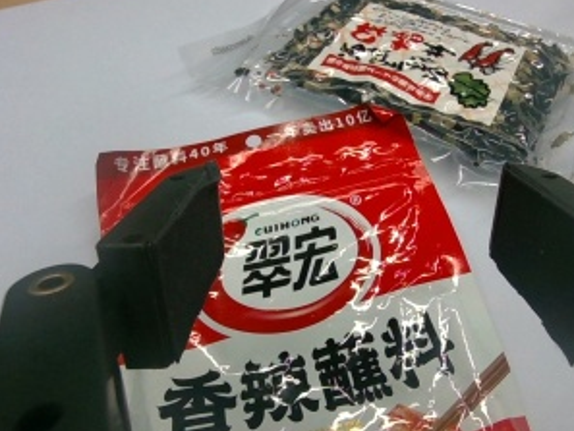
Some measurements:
Compared with pixel x=74, y=70, is pixel x=304, y=317 farther from the camera? Write 1 for yes and 0 for no.
Answer: 0
Estimate the camera's range to pixel x=565, y=298. I need it in cm. Number only.
Answer: 7.9
I want to know how far pixel x=70, y=350 is from the camera. I need it in cm. Number only.
Answer: 6.3
Pixel x=279, y=200 — depth? I need it in cm. Number only.
Answer: 20.1
From this vantage point, how far off is pixel x=68, y=335? I need it in cm. Number only.
Answer: 6.5
